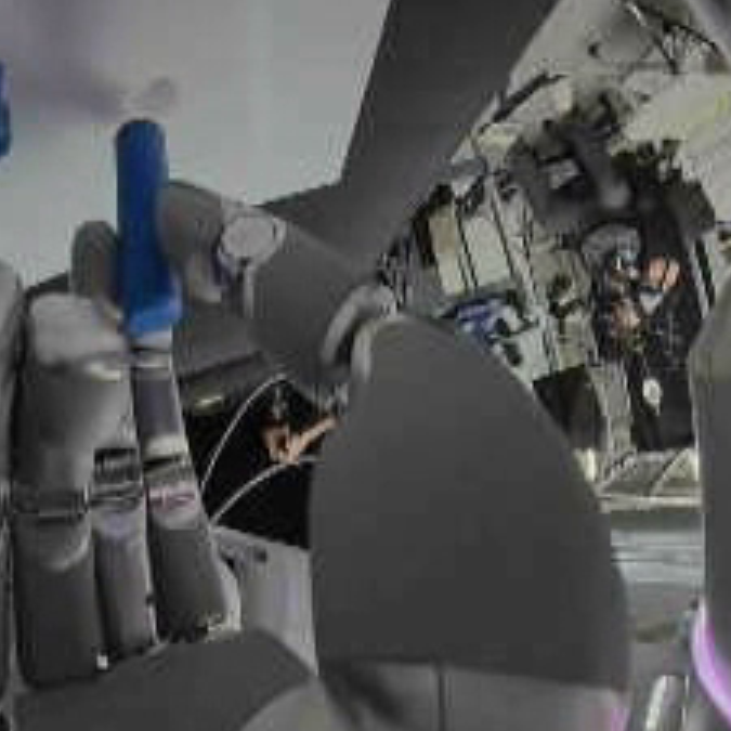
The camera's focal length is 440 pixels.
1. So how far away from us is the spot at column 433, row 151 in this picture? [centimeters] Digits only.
24.7
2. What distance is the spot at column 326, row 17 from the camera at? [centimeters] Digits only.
12.4
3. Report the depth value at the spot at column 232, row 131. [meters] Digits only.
0.156
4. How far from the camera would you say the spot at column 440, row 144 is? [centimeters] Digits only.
24.3
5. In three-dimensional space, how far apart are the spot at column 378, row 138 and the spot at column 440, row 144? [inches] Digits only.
1.9
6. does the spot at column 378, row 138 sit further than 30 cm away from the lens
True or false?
false
